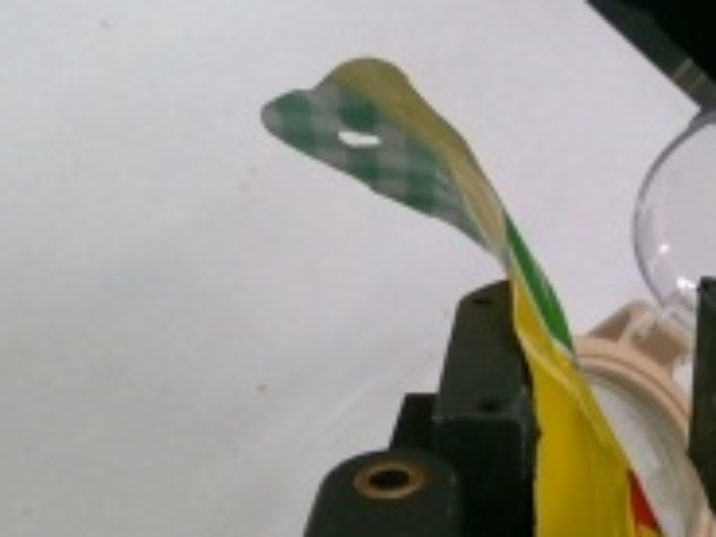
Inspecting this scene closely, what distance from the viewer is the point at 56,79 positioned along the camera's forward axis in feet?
1.080

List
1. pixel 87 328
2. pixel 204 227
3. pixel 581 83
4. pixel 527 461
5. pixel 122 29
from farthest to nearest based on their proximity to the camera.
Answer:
pixel 581 83
pixel 122 29
pixel 204 227
pixel 87 328
pixel 527 461

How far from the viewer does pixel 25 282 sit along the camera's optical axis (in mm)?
290

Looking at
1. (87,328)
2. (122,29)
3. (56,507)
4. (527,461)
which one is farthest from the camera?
(122,29)

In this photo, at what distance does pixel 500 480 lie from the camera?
7.7 cm

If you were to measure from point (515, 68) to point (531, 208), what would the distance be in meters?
0.079

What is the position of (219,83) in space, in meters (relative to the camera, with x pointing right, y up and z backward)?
(-0.051, 0.071, -0.351)

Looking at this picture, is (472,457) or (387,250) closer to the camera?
(472,457)

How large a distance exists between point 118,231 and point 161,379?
0.055 metres

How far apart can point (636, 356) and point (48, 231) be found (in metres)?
0.193

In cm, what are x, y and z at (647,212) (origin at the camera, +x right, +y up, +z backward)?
(7.4, 1.5, -21.0)

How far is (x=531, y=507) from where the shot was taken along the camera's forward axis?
0.079 metres

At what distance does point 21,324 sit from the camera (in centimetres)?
28.3

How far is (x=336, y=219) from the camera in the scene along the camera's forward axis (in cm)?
33.7

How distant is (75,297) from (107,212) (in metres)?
0.034

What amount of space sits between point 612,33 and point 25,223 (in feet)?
1.003

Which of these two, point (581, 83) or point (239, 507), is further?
point (581, 83)

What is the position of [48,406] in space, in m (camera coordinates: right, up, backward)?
(-0.090, -0.042, -0.273)

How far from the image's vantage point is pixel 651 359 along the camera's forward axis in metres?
0.234

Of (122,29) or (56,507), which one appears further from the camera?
(122,29)

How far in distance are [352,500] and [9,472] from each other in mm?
216

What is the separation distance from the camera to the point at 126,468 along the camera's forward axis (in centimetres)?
27.0

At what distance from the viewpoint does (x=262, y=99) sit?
354 mm
